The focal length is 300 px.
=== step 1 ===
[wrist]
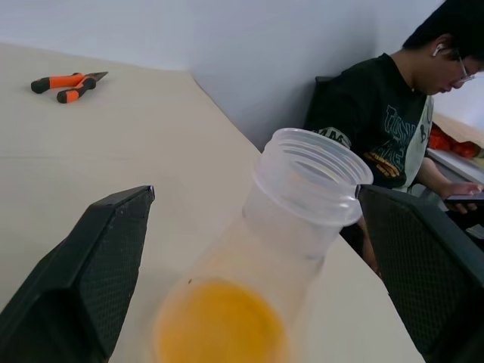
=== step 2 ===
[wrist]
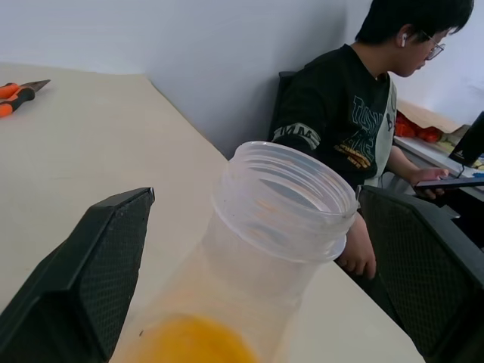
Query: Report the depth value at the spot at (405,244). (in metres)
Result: Estimated at 0.074 metres.
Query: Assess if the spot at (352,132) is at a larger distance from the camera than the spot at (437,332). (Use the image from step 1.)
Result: yep
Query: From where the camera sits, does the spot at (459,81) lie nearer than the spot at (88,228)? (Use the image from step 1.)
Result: nope
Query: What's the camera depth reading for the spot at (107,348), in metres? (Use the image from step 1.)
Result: About 0.067 metres.
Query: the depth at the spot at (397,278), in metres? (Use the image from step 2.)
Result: About 0.076 metres.
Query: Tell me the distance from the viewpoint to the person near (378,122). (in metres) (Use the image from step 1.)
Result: Looks like 0.809 metres.
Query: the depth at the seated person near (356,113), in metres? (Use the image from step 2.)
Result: About 0.809 metres.
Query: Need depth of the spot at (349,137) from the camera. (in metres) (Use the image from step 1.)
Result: It's about 0.770 metres away.
